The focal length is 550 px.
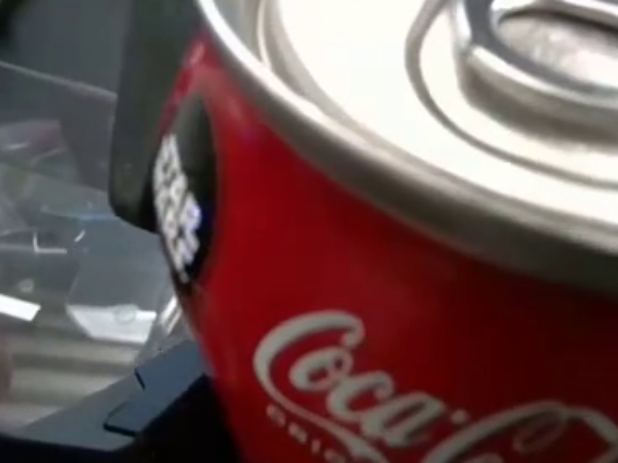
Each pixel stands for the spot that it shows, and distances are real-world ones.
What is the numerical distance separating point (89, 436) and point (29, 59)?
1.537 ft

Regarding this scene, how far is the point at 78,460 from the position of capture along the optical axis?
0.050 metres

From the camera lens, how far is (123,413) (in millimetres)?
68

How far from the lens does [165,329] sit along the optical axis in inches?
12.62

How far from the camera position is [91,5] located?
50.3cm

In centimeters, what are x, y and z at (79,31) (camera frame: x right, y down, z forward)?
(-18.7, -16.6, 48.0)

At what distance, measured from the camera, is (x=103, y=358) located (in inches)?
12.31

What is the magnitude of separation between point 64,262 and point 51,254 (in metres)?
0.011

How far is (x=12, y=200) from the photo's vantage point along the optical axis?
1.233 ft

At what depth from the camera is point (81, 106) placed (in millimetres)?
428

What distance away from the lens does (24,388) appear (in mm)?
307

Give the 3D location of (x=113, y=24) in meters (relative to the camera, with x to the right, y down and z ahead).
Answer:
(-0.163, -0.176, 0.487)

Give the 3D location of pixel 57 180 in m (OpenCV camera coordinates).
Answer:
(-0.164, -0.034, 0.385)

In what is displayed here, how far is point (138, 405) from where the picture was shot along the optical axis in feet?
0.228
